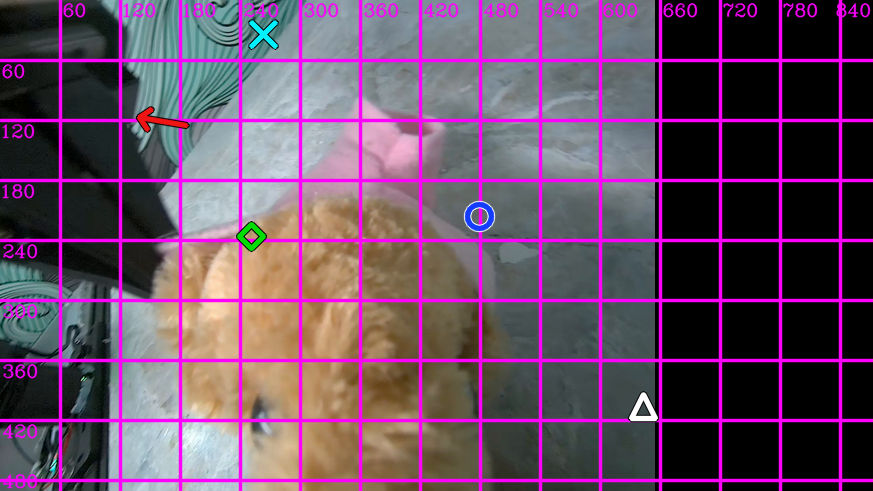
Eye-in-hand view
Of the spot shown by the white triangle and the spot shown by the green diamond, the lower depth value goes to the spot shown by the green diamond.
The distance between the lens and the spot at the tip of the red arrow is 539 mm.
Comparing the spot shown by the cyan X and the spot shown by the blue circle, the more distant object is the spot shown by the cyan X.
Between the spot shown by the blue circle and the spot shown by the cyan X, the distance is 580 mm.
